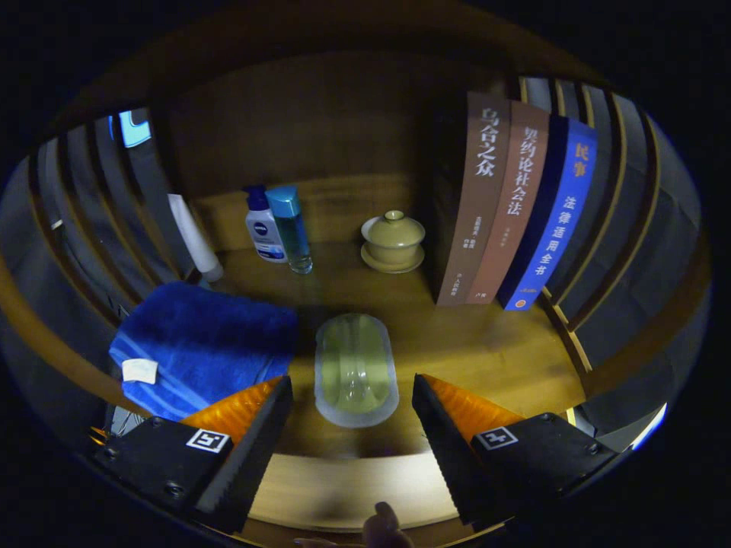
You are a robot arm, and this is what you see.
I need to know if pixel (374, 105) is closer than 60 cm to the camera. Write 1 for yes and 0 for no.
1
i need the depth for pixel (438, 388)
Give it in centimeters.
about 11.7 cm
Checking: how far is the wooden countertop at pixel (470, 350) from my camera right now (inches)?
about 9.4 in
